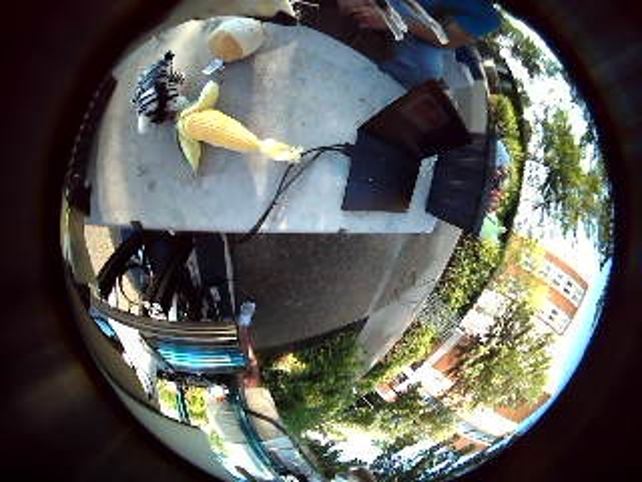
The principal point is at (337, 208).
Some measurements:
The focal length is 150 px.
### Of the point at column 213, row 153 and the point at column 263, row 298, which lies nearer to the camera?
The point at column 213, row 153

### From the camera, how far is the point at column 249, row 290 in inches? Say it as you would aloud.
Thirty-seven inches

### Camera distance of the point at column 354, row 242 in inches? Say it as you would aloud.
Fifty-one inches

